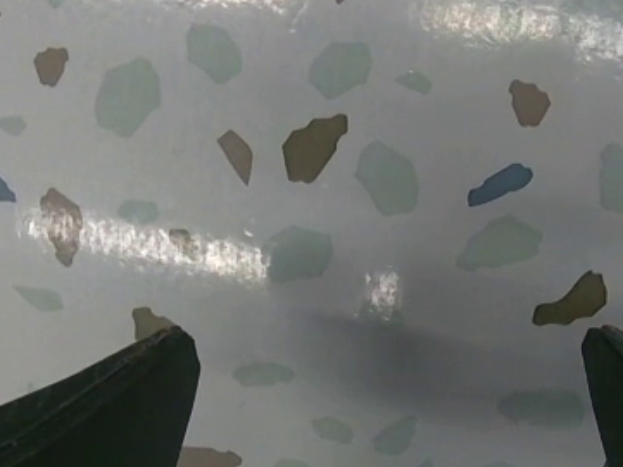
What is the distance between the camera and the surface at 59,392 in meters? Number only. 0.108
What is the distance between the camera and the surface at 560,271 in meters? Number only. 0.157
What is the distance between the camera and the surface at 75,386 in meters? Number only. 0.109
